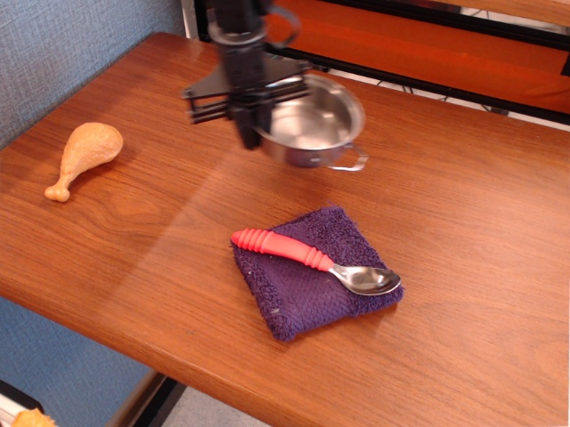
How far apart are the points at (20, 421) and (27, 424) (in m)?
0.004
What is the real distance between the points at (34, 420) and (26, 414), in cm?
0.5
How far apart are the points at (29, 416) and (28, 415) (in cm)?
0.1
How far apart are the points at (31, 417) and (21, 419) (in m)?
0.004
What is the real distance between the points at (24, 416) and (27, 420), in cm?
0.2
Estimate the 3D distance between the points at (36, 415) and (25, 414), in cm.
0.5
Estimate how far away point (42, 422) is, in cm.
24.4
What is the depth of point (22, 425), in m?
0.243
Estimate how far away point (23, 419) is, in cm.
24.5
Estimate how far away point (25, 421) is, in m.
0.244
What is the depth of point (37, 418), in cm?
24.5
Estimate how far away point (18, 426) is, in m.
0.243
